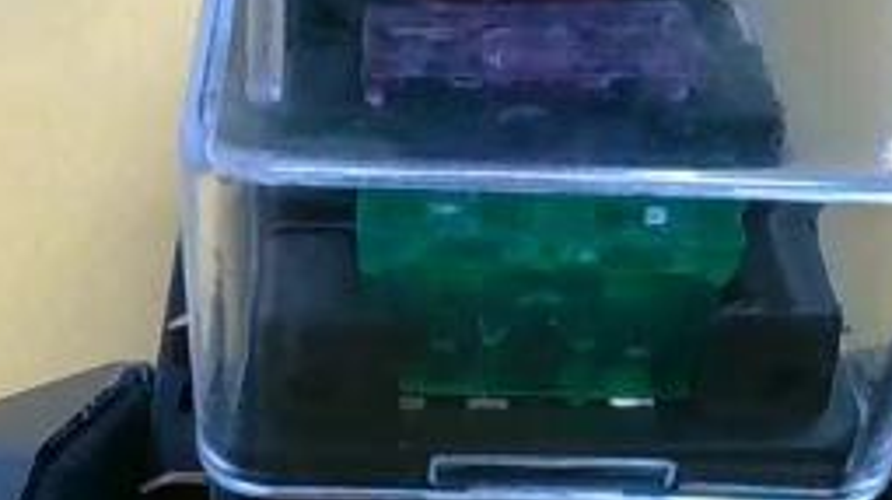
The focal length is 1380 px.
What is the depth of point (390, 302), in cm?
6.9
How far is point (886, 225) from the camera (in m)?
0.066
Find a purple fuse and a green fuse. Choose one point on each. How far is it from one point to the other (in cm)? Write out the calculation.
Purple fuse: at (585, 50), depth ≈ 7.5 cm
Green fuse: at (536, 295), depth ≈ 7.0 cm
Difference in the image plane ≈ 1.4 cm
Depth difference = 7.5 - 7.0 = 0.5 cm
Total distance = sqrt(difference in the image plane^2 + depth difference^2) = sqrt(1.4^2 + 0.5^2) = 1.5 cm
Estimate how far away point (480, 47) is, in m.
0.075
